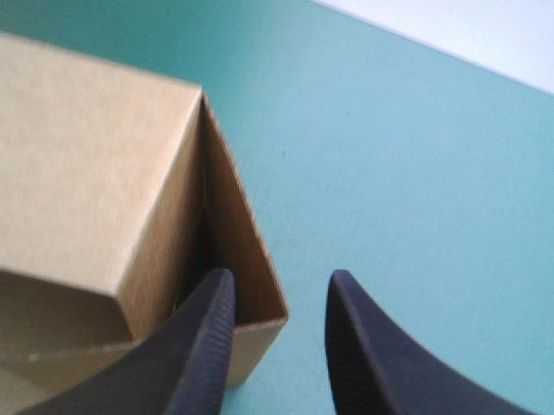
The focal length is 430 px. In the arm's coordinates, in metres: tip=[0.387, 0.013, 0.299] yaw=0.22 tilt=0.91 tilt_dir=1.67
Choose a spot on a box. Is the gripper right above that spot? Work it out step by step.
Box: at (119, 181)
Spot straight below the gripper: (227, 387)
Gap right in the image ≈ -0.056 m
Gap up in the image ≈ 0.045 m
Image right, in the arm's axes = (cos(yaw), sin(yaw)) = (cos(0.22), sin(0.22)) = (0.976, 0.218)
Image up, in the arm's axes = (-sin(yaw), cos(yaw)) = (-0.218, 0.976)
Move = gap right * image right + gap up * image up = -0.056 * (0.976, 0.218) + 0.045 * (-0.218, 0.976) = (-0.064, 0.032) m
Goal = tip + move = (0.387, 0.013) + (-0.064, 0.032) = (0.323, 0.045) m
Length of the move = sqrt((-0.064)^2 + 0.032^2) = 0.072 m
Lined up (within 0.02 m)? 0.072 >= 0.02, so no
